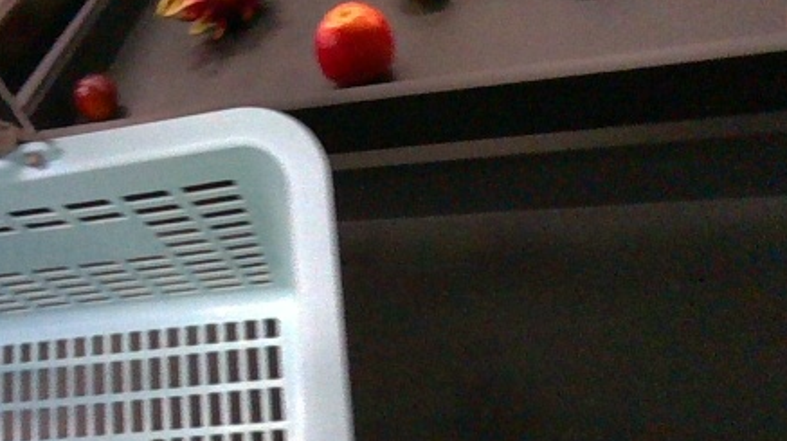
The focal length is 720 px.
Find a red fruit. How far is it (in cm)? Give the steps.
Pixel: (355, 33)
Edges: (316, 44), (393, 44)
Apparent span = 393 - 316 = 77 px
Real span ~ 9.0 cm
Distance from the camera = focal length * real span / apparent span = 720 * 9.0 / 77 = 84.2 cm
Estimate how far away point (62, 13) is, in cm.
106.4
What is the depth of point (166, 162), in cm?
29.8
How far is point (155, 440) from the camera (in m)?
0.481
